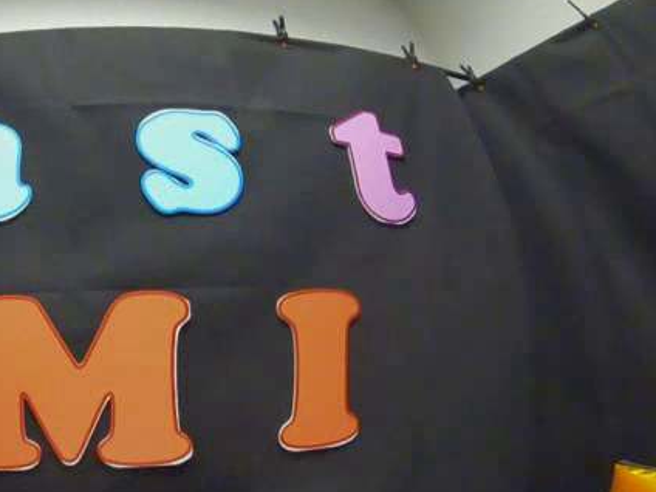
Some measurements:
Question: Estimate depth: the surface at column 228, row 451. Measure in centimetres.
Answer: The surface at column 228, row 451 sits about 76 cm away.

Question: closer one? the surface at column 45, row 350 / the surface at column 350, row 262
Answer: Pretty sure it's the surface at column 45, row 350.

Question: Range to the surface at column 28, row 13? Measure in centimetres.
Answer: Approximately 106 cm.

